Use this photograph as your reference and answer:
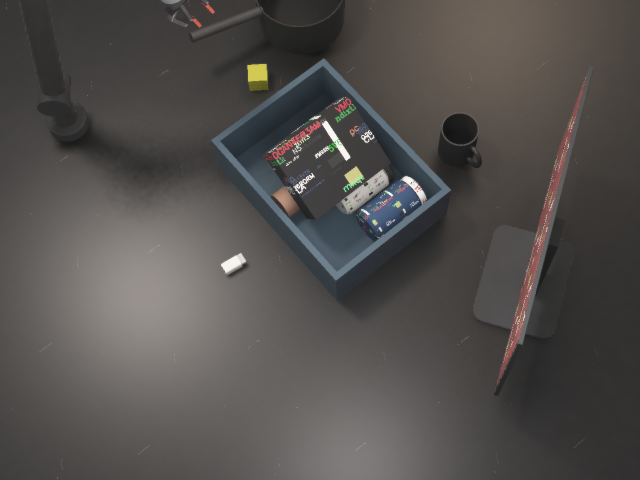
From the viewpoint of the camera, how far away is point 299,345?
2260 mm

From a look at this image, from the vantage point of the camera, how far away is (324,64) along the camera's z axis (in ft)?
7.761

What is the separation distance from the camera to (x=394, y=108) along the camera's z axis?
2.458 meters

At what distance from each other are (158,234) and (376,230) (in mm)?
461

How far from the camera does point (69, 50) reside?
8.318ft

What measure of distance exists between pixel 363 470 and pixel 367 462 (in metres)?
0.017

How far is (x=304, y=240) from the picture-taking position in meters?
2.216

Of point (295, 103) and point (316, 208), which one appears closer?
point (316, 208)

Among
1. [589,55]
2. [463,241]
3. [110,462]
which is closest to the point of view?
[110,462]

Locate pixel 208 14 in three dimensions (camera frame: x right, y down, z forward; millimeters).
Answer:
(-254, -514, 2562)

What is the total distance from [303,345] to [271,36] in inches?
27.80

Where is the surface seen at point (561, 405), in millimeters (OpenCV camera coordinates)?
(472, 324, 2200)

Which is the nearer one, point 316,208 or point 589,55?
point 316,208

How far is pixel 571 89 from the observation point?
97.00 inches

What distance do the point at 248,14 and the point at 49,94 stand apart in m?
0.458

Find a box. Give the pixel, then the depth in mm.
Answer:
(327, 158), 2234 mm

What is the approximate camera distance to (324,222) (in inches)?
92.77

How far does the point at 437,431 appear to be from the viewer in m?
2.187

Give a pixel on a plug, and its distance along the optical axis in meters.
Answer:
(233, 264), 2.308 meters
